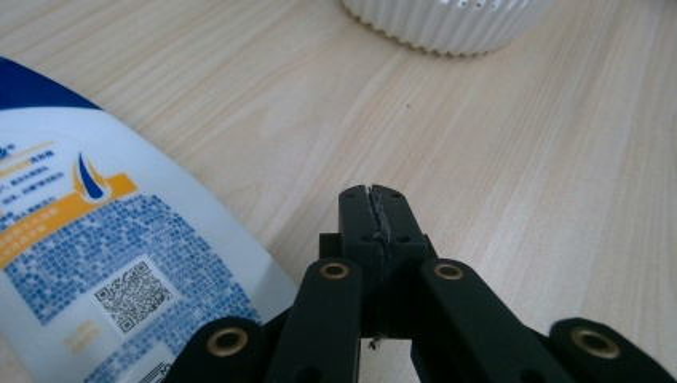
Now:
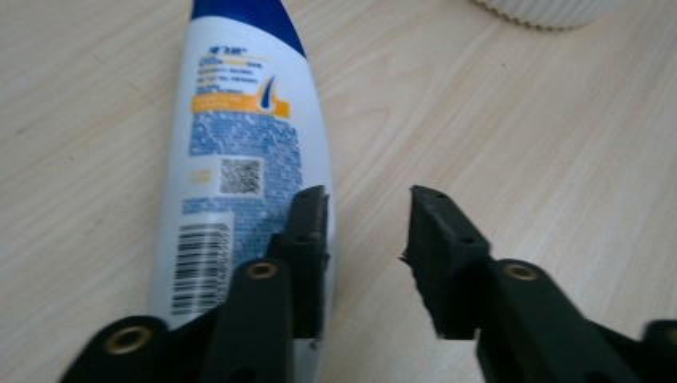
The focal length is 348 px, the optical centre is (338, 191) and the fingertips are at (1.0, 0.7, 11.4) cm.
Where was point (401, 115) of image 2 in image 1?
[277, 193]
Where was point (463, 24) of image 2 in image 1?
[360, 59]
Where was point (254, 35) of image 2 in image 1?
[9, 120]
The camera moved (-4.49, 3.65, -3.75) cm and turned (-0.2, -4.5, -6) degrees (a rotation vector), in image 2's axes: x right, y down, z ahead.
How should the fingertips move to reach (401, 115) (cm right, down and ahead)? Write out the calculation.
In image 1: (277, 193)
Lens distortion: small
Without the rotation = (277, 193) rotated by (0.2, 4.5, 6) degrees = (305, 187)
Parallax in x = 305 - 401 = -96 px
Pixels from centre = 305 - 338 = -33 px
Depth = (focal length * move right - pixels from centre * move ahead) / parallax = (348 * (-4.49) - (-33) * (-3.75)) / (-96) = (-1562.52 - 123.75) / (-96) = -1686.27 / (-96) = 17.6 cm
Right of the camera = (x - centre x) * depth / focal length = (401 - 338) * 17.6 / 348 = 3.2 cm
Down from the camera = (y - centre y) * depth / focal length = (115 - 191) * 17.6 / 348 = -3.8 cm
Offset = (right, down, depth) - fingertips = (3.2, -3.8, 17.6) - (1.0, 0.7, 11.4) = (2.2, -4.5, 6.2) cm
Between the fingers? no
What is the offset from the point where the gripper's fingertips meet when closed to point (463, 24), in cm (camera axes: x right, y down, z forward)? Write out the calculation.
In image 1: (360, 59)
Lens distortion: small
Without the rotation = (360, 59) rotated by (0.2, 4.5, 6) degrees = (402, 61)
Parallax in x = 402 - 463 = -61 px
Pixels from centre = 402 - 338 = 64 px
Depth = (focal length * move right - pixels from centre * move ahead) / parallax = (348 * (-4.49) - 64 * (-3.75)) / (-61) = (-1562.52 - (-240)) / (-61) = -1322.52 / (-61) = 21.7 cm
Right of the camera = (x - centre x) * depth / focal length = (463 - 338) * 21.7 / 348 = 7.8 cm
Down from the camera = (y - centre y) * depth / focal length = (24 - 191) * 21.7 / 348 = -10.4 cm
Offset = (right, down, depth) - fingertips = (7.8, -10.4, 21.7) - (1.0, 0.7, 11.4) = (6.8, -11.1, 10.3) cm
Between the fingers? no
